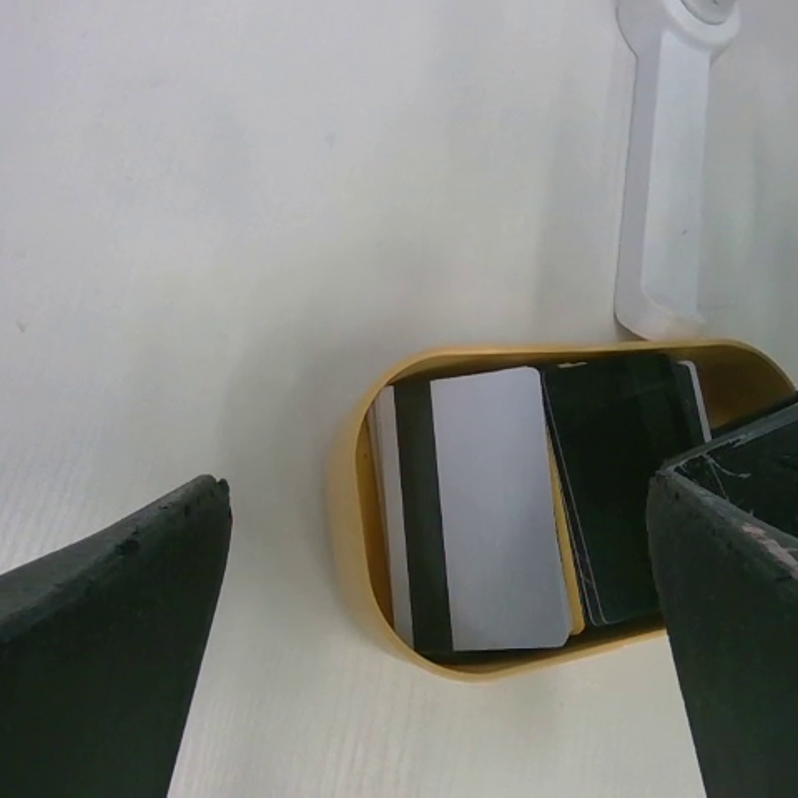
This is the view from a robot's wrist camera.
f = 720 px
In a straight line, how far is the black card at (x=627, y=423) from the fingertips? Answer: 12.2 centimeters.
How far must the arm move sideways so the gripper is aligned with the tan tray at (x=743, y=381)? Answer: 12.4 centimeters to the right.
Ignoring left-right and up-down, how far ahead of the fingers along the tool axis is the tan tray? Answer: 11.0 centimeters.
